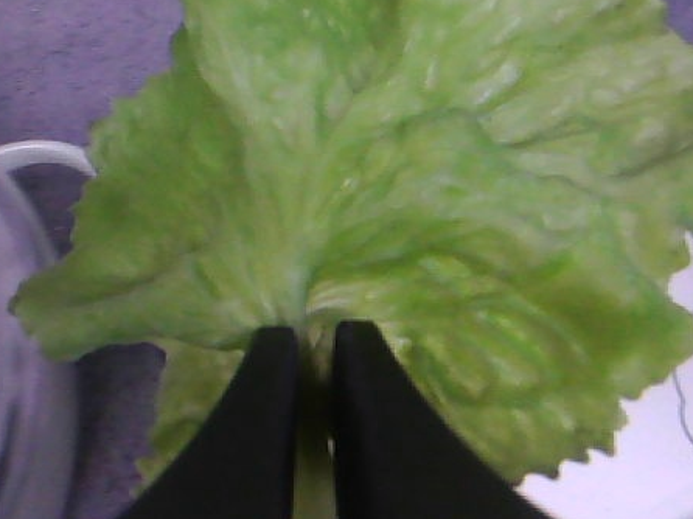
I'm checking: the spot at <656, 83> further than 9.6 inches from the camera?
no
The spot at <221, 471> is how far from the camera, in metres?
0.08
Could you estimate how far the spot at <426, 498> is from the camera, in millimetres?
75
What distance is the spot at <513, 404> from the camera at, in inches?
5
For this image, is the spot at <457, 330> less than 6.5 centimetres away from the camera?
no
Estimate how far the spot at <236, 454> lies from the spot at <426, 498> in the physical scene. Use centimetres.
2
